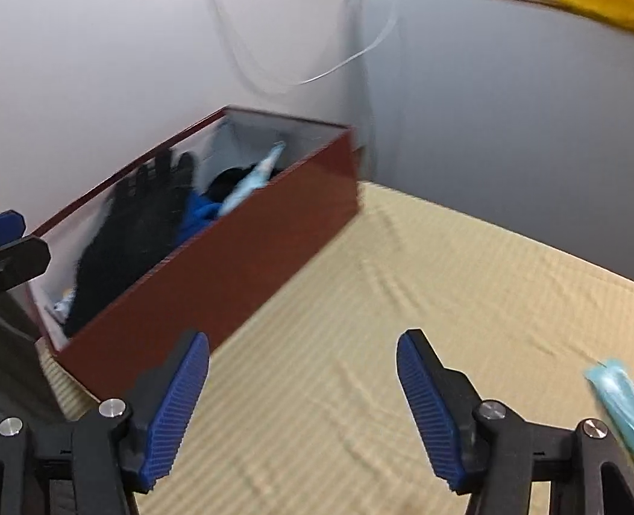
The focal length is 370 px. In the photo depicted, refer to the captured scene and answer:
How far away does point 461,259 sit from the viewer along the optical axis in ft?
1.042

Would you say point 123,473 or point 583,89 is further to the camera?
point 583,89

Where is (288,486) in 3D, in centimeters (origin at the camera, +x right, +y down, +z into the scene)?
(-1.6, 14.5, 20.2)

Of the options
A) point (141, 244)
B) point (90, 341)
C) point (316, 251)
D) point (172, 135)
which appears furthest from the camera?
point (172, 135)

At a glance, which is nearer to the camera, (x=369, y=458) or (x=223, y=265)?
(x=369, y=458)

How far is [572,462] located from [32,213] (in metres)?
0.430

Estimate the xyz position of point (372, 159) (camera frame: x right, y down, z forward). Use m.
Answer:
(0.115, -0.202, 0.748)

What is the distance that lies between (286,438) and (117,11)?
16.49 inches

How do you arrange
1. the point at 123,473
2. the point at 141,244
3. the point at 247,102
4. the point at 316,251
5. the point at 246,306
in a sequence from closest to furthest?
the point at 123,473, the point at 141,244, the point at 246,306, the point at 316,251, the point at 247,102

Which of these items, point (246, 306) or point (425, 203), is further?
point (425, 203)

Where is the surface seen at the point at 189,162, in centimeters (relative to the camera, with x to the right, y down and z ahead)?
(-11.4, -8.5, 31.2)

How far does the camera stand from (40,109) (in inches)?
10.43

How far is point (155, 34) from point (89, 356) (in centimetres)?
33.5

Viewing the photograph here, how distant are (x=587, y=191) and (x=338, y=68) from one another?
463 mm

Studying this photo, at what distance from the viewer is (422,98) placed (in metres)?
0.585

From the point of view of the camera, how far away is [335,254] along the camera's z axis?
0.347m

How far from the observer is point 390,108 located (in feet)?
2.102

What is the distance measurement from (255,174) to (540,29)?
0.445 meters

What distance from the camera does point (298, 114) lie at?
1.800 ft

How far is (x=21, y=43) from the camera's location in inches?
8.58

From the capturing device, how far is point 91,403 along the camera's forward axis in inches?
10.04

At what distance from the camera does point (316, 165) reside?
30.2cm

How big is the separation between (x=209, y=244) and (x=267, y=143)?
20.4 cm
